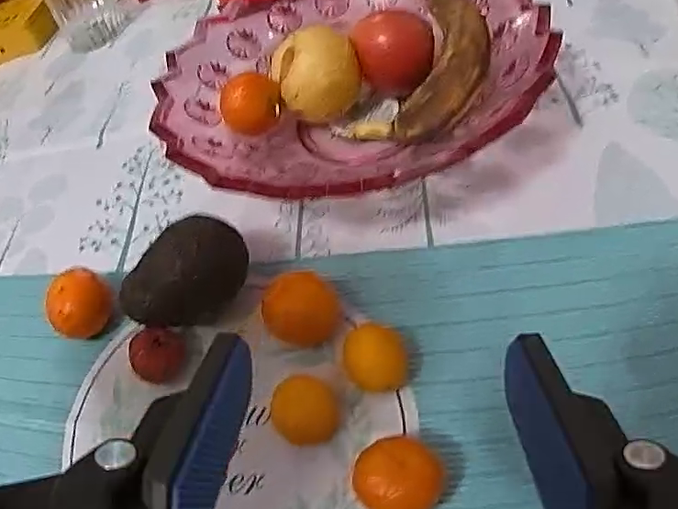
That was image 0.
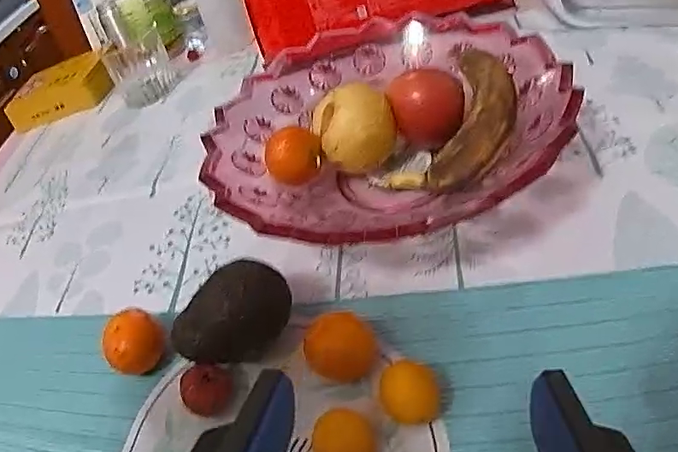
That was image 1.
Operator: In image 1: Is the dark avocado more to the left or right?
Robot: left
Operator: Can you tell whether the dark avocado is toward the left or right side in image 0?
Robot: left
